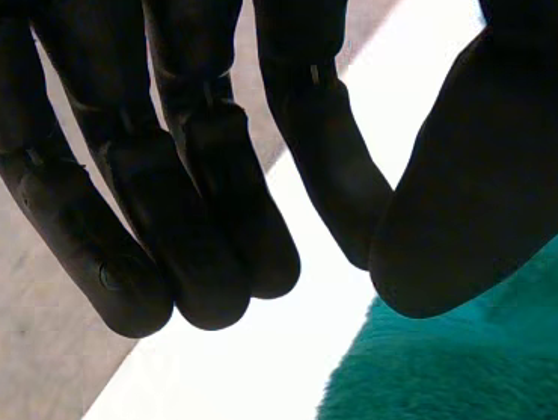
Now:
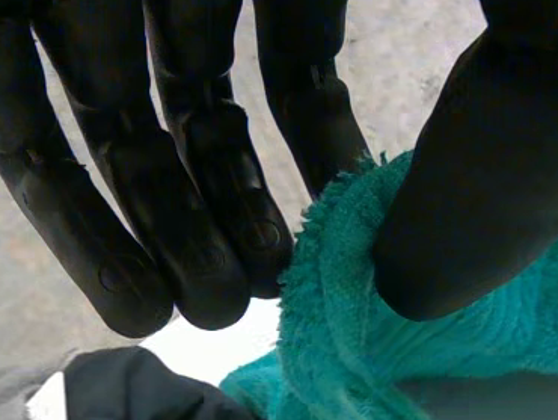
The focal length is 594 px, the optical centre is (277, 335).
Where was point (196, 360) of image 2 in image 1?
out of view
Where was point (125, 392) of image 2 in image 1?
out of view
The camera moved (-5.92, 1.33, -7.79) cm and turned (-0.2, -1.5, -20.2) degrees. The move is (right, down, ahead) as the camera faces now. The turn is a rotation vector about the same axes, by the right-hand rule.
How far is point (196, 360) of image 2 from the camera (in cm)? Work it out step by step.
Match in image 1: out of view, so can't triangulate
Depth ≈ 56.4 cm
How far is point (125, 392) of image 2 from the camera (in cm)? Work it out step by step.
Match in image 1: out of view, so can't triangulate
Depth ≈ 29.1 cm
